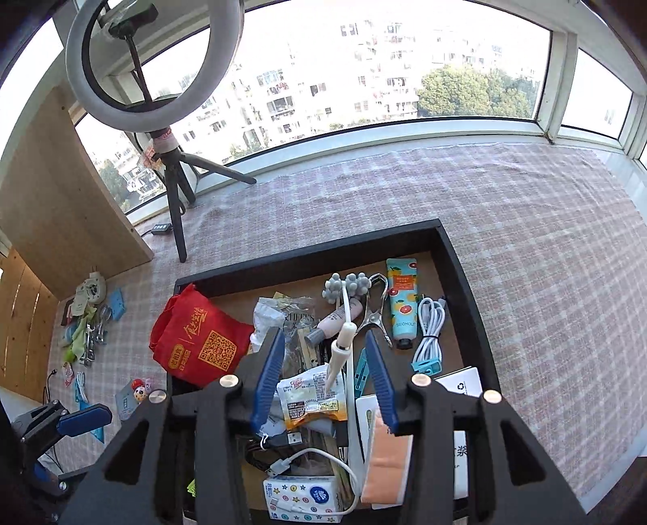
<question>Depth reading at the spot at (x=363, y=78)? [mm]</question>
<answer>343 millimeters.</answer>
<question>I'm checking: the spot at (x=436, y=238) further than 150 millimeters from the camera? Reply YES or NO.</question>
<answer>YES.</answer>
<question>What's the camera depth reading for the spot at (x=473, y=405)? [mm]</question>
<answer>63 millimeters.</answer>
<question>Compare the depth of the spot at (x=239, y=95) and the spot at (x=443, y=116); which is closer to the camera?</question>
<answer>The spot at (x=239, y=95).</answer>
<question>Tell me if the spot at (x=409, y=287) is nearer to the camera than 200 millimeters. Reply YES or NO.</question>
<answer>NO.</answer>
